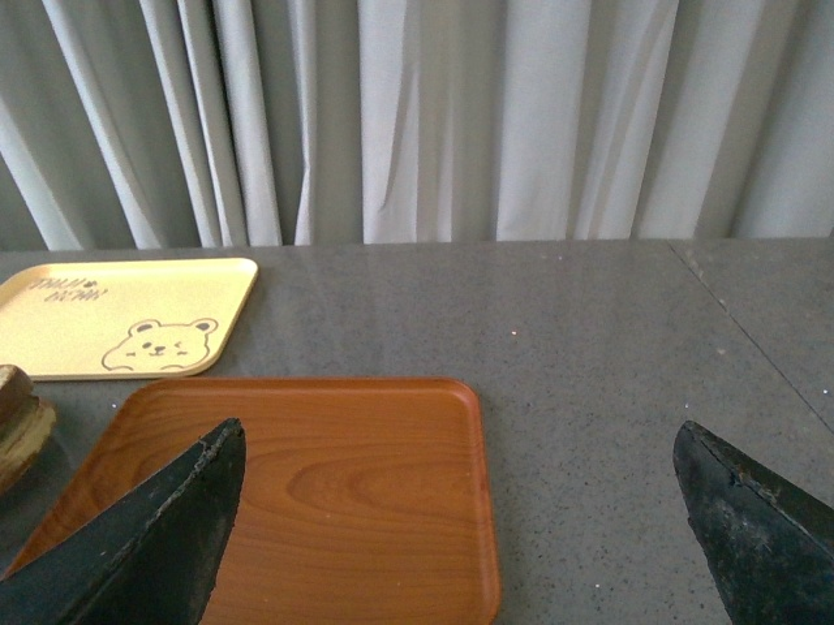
Query: Q: how far are the fingertips from the plate at 362,524?
Result: 0.281 meters.
